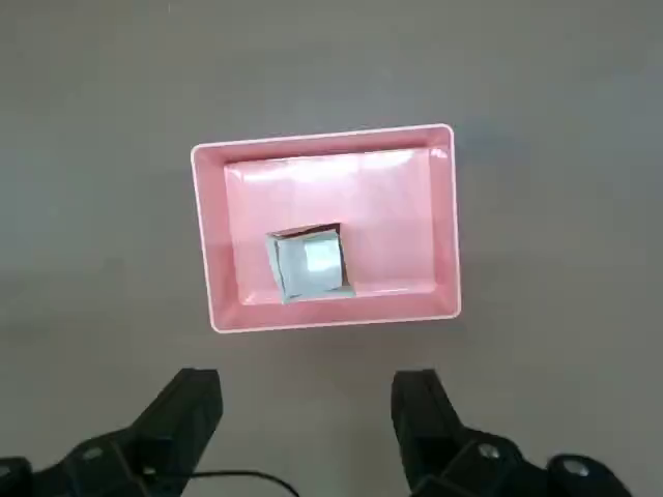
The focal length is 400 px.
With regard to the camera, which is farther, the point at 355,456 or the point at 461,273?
the point at 355,456

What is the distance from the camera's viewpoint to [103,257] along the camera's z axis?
2.023ft

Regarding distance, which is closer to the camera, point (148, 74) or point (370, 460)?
point (148, 74)

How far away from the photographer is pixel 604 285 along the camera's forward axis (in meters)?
0.597

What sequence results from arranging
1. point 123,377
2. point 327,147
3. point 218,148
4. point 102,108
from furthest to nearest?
point 123,377
point 102,108
point 327,147
point 218,148

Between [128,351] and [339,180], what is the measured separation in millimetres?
429

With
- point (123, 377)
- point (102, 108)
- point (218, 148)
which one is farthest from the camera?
point (123, 377)

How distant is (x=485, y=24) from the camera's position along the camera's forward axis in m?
0.554

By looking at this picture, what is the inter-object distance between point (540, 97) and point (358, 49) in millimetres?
266

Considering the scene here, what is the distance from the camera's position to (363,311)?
0.547 m

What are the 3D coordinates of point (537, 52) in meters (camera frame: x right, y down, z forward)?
(0.284, -0.281, 0.556)

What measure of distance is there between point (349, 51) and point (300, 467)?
2.131 ft

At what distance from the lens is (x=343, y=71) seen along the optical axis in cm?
56.9

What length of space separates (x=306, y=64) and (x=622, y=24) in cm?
43.9

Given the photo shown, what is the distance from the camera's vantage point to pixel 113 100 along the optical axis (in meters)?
0.584

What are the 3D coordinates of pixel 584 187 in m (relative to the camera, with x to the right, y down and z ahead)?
(0.364, -0.095, 0.579)

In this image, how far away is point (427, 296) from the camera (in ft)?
1.925

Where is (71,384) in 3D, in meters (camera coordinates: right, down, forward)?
(-0.428, 0.215, 0.647)

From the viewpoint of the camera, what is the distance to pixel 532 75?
1.839ft

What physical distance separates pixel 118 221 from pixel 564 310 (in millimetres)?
691

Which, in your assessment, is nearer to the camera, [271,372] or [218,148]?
[218,148]

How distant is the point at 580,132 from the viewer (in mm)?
569

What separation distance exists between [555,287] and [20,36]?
868 millimetres
